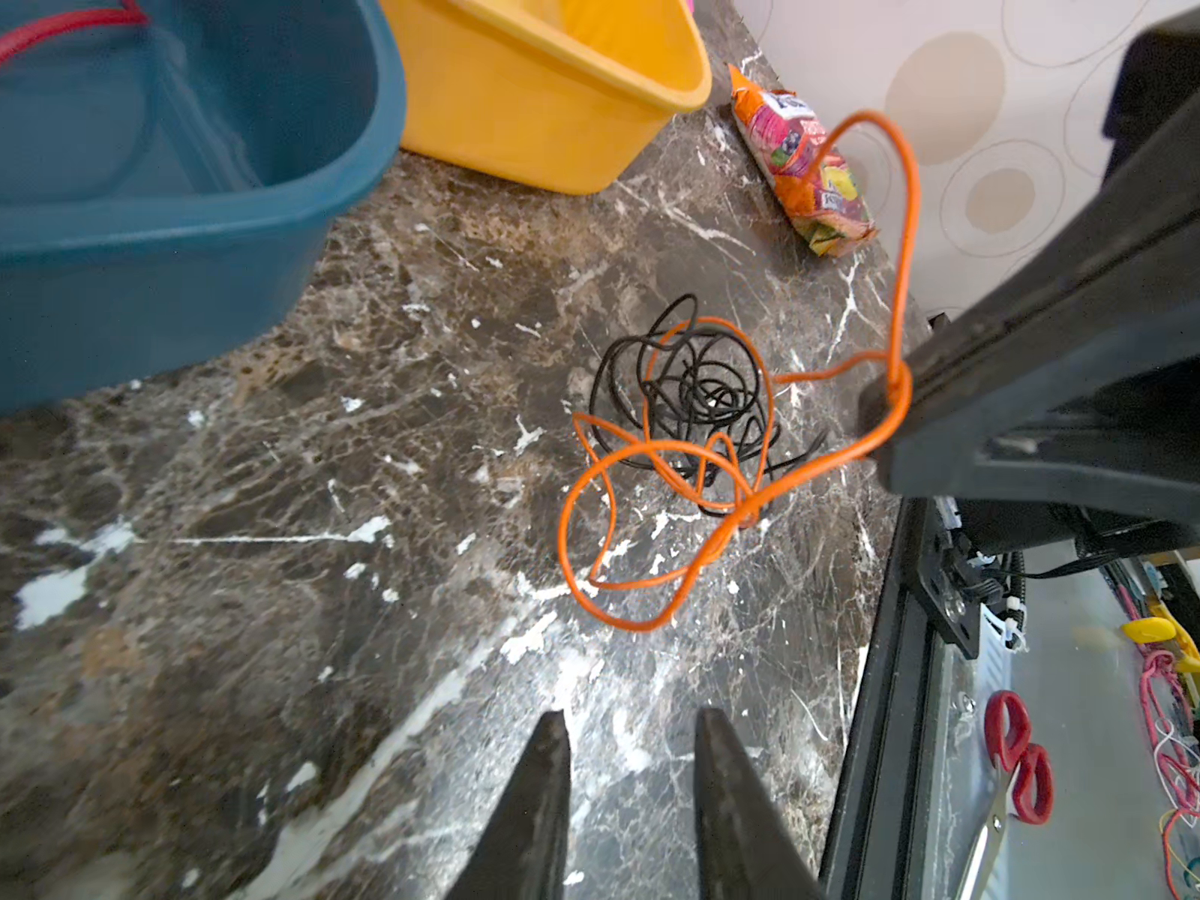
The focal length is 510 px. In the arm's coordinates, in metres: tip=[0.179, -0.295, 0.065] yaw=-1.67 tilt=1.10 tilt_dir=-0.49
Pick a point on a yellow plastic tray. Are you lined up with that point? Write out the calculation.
Yellow plastic tray: at (545, 85)
Going straight down, the gripper lands at: (497, 743)
Gap right in the picture ≈ -0.031 m, after correcting for the viewing angle (in raw pixels, the point is right of the landing spot)
Gap up in the picture ≈ 0.172 m
Picture right, in the arm's axes = (cos(yaw), sin(yaw)) = (cos(-1.67), sin(-1.67)) = (-0.099, -0.995)
Picture up, in the arm's axes = (-sin(yaw), cos(yaw)) = (0.995, -0.099)
Move = gap right · picture right + gap up · picture up = -0.031 · (-0.099, -0.995) + 0.172 · (0.995, -0.099) = (0.174, 0.014) m
Goal = tip + move = (0.179, -0.295) + (0.174, 0.014) = (0.353, -0.281) m
Distance to move = √(0.174² + 0.014²) = 0.175 m
Lined up (within 0.02 m)? 0.175 ≥ 0.02, so no
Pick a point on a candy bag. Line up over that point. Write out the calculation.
Candy bag: at (781, 129)
Going straight down, the gripper lands at: (497, 743)
Gap right in the picture ≈ 0.156 m
Gap up in the picture ≈ 0.364 m
Picture right, in the arm's axes = (cos(yaw), sin(yaw)) = (cos(-1.67), sin(-1.67)) = (-0.099, -0.995)
Picture up, in the arm's axes = (-sin(yaw), cos(yaw)) = (0.995, -0.099)
Move = gap right · picture right + gap up · picture up = 0.156 · (-0.099, -0.995) + 0.364 · (0.995, -0.099) = (0.347, -0.191) m
Goal = tip + move = (0.179, -0.295) + (0.347, -0.191) = (0.526, -0.486) m
Distance to move = √(0.347² + (-0.191)²) = 0.396 m
Lined up before moving (within 0.02 m)? 0.396 ≥ 0.02, so no
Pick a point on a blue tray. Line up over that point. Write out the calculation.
Blue tray: at (140, 176)
Going straight down, the gripper lands at: (497, 743)
Gap right in the picture ≈ -0.112 m
Gap up in the picture ≈ 0.115 m
Picture right, in the arm's axes = (cos(yaw), sin(yaw)) = (cos(-1.67), sin(-1.67)) = (-0.099, -0.995)
Picture up, in the arm's axes = (-sin(yaw), cos(yaw)) = (0.995, -0.099)
Move = gap right · picture right + gap up · picture up = -0.112 · (-0.099, -0.995) + 0.115 · (0.995, -0.099) = (0.126, 0.100) m
Goal = tip + move = (0.179, -0.295) + (0.126, 0.100) = (0.305, -0.195) m
Distance to move = √(0.126² + 0.100²) = 0.161 m
Lined up before moving (within 0.02 m)? 0.161 ≥ 0.02, so no
